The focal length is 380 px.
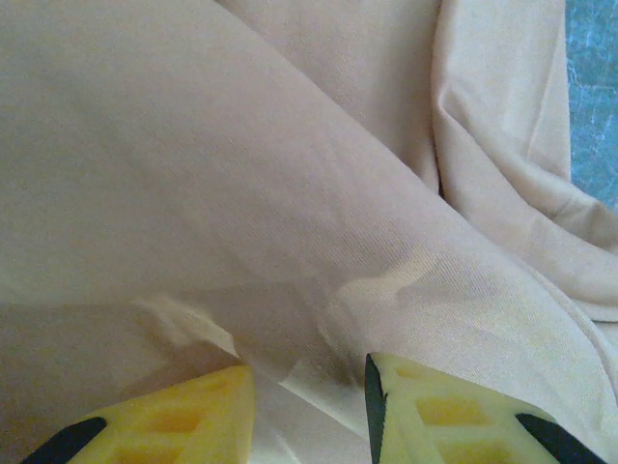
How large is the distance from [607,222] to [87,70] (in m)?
0.18

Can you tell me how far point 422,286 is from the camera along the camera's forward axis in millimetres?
110

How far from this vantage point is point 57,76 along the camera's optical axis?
0.07m

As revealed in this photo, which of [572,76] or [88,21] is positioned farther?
[572,76]

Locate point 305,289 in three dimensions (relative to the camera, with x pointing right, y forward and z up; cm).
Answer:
(0.0, 10.1, -1.5)

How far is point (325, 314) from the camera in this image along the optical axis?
10.3 centimetres

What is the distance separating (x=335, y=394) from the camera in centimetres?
10.8

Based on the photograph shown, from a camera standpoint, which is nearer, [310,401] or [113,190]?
[113,190]

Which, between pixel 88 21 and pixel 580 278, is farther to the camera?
pixel 580 278

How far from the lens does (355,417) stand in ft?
0.37

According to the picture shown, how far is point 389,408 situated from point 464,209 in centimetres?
7.5

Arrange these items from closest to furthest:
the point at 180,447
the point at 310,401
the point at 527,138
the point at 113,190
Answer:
the point at 180,447 < the point at 113,190 < the point at 310,401 < the point at 527,138

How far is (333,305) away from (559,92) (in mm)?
113

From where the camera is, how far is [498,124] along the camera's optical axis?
0.13 m

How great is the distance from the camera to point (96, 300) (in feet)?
0.29

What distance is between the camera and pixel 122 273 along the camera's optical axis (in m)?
0.09

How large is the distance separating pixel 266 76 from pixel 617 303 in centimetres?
16.2

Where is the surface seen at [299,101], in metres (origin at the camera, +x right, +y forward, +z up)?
(-0.001, 0.091, 0.032)

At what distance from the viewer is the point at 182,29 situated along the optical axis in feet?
0.26

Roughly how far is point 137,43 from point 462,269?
0.327ft

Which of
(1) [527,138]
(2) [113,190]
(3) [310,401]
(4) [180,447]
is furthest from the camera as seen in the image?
(1) [527,138]

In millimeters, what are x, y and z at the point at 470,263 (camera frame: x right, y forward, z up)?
(49, 111, -9)

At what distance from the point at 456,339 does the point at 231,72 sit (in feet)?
0.33
